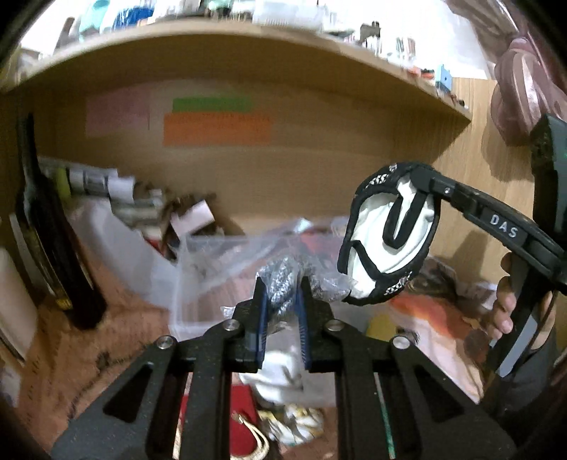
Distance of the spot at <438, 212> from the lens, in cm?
It's roughly 15.0 cm from the lens.

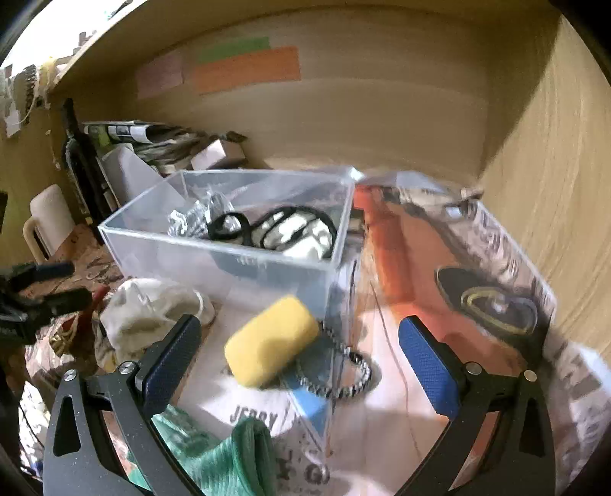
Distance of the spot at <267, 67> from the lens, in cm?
It's roughly 30.1 cm from the lens.

